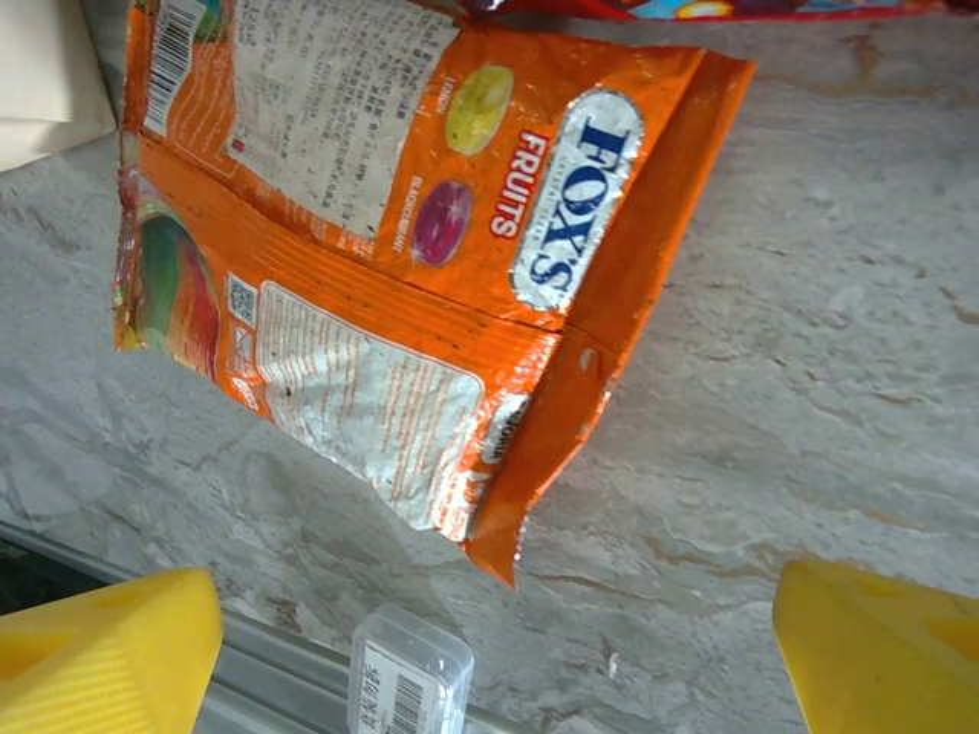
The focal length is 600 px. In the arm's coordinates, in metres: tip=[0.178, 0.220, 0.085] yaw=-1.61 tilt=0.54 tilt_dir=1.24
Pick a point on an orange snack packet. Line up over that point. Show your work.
Orange snack packet: pixel (406, 214)
Spot straight below the gripper: (632, 435)
Gap right in the image ≈ -0.041 m
Gap up in the image ≈ 0.055 m
Image right, in the arm's axes = (cos(yaw), sin(yaw)) = (cos(-1.61), sin(-1.61)) = (-0.039, -0.999)
Image up, in the arm's axes = (-sin(yaw), cos(yaw)) = (0.999, -0.039)
Move = gap right × image right + gap up × image up = -0.041 × (-0.039, -0.999) + 0.055 × (0.999, -0.039) = (0.057, 0.039) m
New position = tip + move = (0.178, 0.220) + (0.057, 0.039) = (0.235, 0.259) m
Distance to move = √(0.057² + 0.039²) = 0.069 m
Lined up before the move (within 0.02 m)? 0.069 ≥ 0.02, so no
